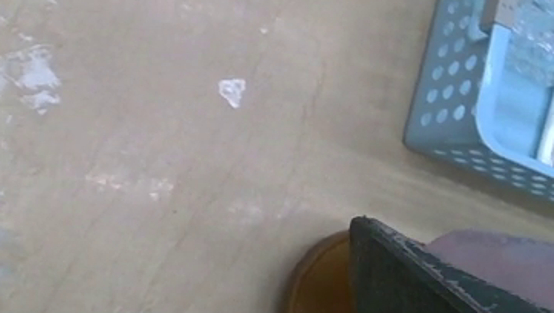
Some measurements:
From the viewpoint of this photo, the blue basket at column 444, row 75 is 16.0in away.
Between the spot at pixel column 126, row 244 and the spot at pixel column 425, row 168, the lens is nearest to the spot at pixel column 126, row 244.
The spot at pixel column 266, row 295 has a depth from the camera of 15.3in.
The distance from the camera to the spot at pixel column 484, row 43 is 14.8in.
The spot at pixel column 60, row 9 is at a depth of 13.6in.
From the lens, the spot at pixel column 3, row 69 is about 13.1in away.
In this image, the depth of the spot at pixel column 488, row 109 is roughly 13.7in.
